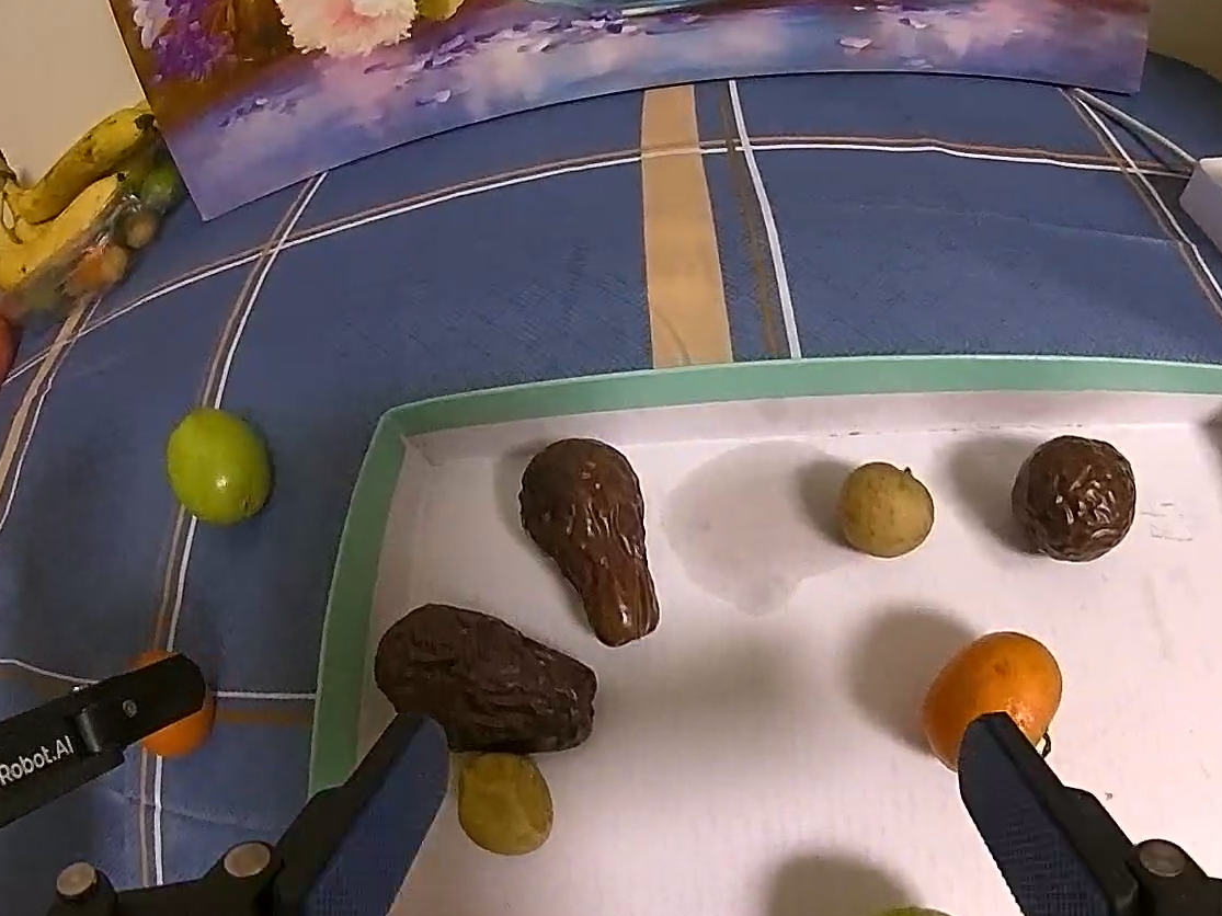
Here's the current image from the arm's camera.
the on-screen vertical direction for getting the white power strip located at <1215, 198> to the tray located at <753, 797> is down
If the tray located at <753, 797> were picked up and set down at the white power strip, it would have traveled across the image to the right.
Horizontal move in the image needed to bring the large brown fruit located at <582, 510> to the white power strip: right.
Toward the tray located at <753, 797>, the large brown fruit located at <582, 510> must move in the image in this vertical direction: down.
